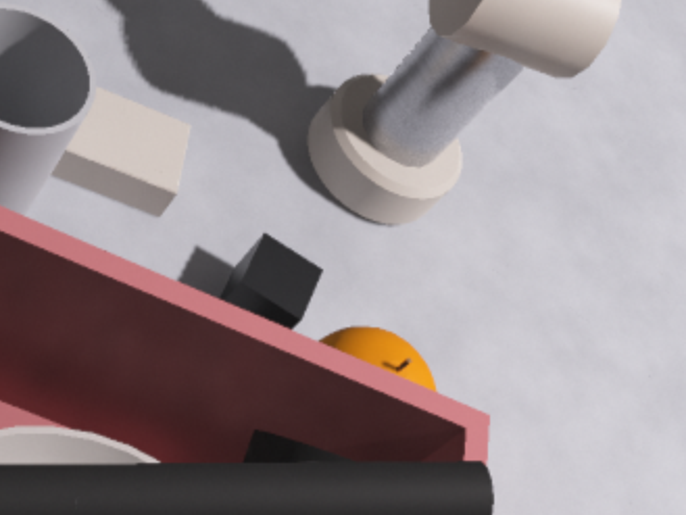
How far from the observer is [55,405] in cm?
59.4

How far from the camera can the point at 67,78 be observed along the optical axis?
1.983 feet

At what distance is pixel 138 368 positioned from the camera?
22.11 inches

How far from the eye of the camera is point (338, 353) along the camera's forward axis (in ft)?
1.807

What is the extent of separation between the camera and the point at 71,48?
1.952ft

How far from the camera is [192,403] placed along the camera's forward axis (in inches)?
22.73

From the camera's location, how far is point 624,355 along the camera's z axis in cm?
81.2

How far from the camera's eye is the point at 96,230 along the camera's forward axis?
26.47 inches

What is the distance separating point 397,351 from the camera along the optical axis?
25.37 inches
